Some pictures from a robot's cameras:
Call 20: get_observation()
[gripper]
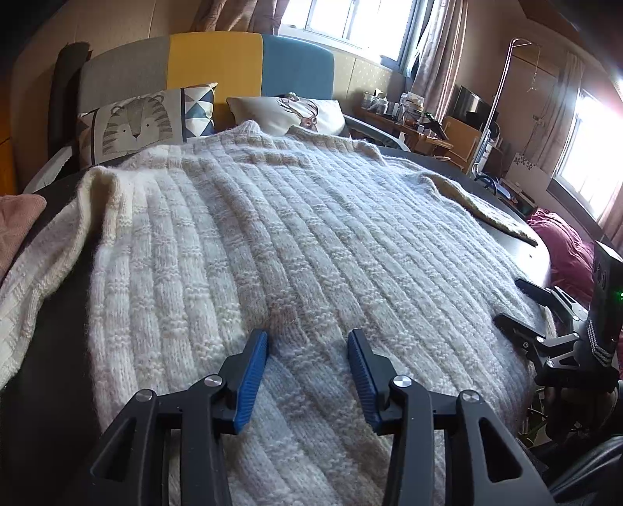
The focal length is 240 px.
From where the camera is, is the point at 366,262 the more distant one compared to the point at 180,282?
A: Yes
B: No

A

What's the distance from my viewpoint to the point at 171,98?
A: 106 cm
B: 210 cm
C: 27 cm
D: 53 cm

D

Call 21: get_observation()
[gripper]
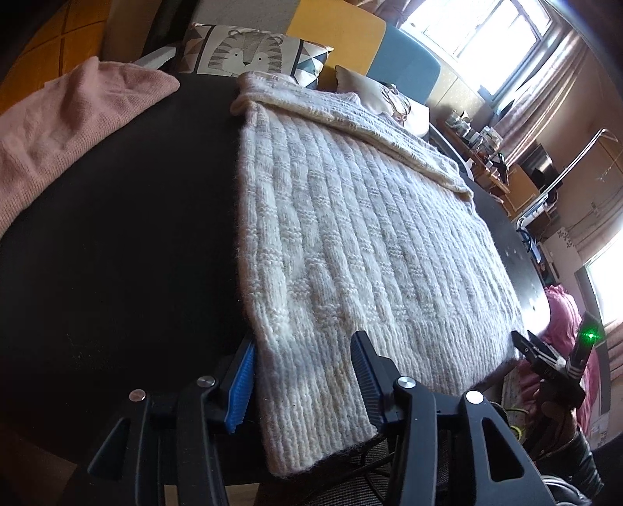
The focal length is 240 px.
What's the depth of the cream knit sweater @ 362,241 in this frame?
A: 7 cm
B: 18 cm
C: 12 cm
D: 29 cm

B

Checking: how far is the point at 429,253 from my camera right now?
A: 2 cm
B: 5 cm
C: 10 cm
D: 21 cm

D

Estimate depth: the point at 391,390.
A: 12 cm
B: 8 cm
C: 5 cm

B

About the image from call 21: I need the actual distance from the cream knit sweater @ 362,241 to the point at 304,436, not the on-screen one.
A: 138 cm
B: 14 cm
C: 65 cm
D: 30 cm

B

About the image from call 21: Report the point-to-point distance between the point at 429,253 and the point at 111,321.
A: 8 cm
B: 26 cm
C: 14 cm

B

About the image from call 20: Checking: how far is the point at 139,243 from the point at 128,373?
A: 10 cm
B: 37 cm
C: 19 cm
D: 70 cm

A

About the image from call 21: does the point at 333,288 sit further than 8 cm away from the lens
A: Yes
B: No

A

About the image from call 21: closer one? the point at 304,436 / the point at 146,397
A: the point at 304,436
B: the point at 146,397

B

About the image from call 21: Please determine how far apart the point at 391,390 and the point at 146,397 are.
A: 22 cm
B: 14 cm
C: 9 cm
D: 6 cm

C

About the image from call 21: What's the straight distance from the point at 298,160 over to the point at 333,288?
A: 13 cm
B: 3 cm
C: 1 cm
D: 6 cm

A

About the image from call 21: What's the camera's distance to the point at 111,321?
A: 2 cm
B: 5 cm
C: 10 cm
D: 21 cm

C

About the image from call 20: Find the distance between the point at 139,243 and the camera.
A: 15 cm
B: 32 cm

A

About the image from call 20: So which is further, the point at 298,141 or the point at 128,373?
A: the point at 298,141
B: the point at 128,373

A

